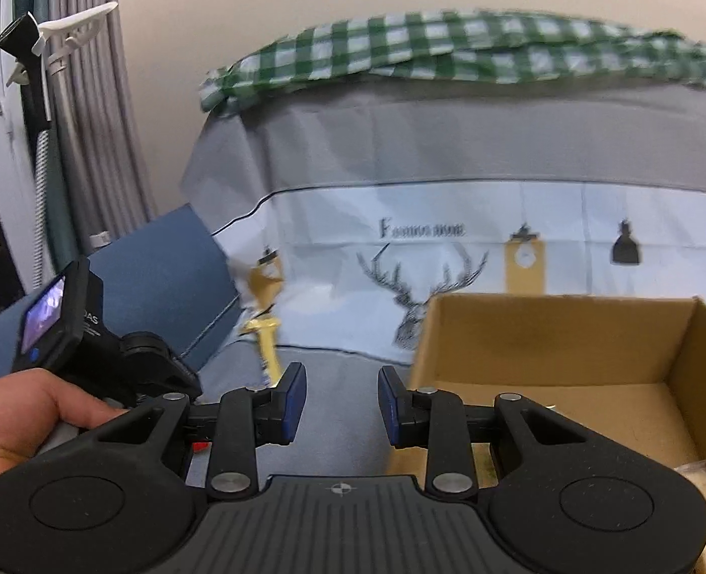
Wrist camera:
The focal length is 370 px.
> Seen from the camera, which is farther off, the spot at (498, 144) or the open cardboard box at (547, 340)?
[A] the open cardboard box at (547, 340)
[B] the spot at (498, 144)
B
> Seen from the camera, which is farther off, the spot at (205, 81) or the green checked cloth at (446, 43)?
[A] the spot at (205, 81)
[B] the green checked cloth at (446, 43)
A
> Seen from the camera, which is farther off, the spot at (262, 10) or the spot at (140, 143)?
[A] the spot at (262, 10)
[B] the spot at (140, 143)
B
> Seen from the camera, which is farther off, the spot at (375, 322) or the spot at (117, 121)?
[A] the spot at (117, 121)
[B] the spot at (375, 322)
A
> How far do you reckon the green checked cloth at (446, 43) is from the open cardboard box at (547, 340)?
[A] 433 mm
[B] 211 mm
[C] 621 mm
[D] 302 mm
A
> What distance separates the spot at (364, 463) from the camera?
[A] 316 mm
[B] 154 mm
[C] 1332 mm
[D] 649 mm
A
